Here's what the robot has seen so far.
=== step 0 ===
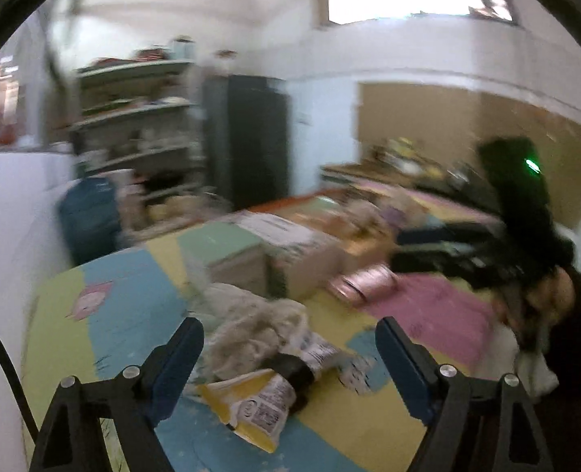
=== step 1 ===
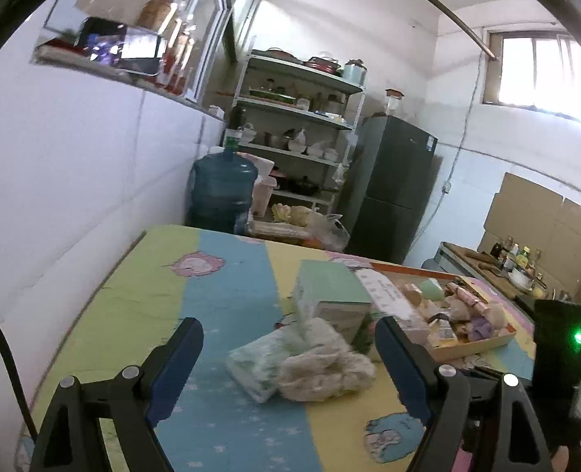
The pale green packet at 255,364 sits 190 mm from the camera.
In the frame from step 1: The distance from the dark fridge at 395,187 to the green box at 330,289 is 1989 mm.
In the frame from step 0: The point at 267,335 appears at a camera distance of 185 mm.
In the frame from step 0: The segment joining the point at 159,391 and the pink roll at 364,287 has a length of 229 mm.
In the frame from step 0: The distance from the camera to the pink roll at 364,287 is 254 mm.
